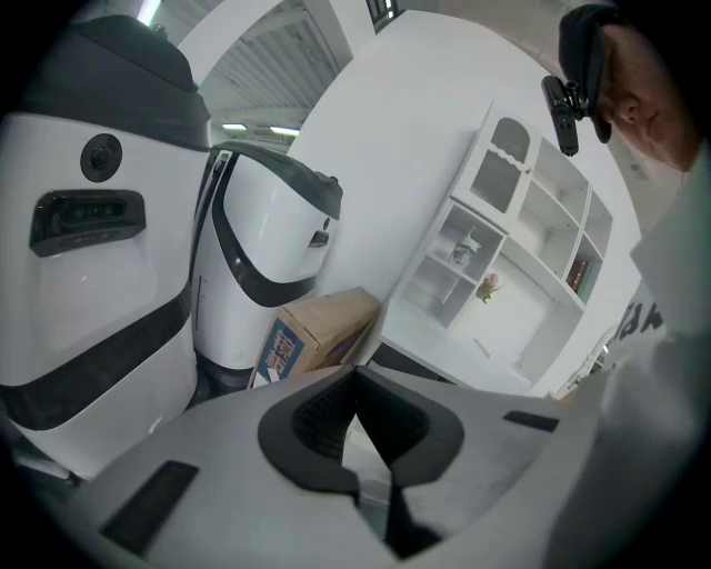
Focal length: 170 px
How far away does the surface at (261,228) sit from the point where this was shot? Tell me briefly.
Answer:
I'd say 45.1cm.
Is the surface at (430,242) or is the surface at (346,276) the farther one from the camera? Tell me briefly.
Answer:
The surface at (346,276) is more distant.
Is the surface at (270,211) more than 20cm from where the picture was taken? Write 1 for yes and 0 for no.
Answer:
1
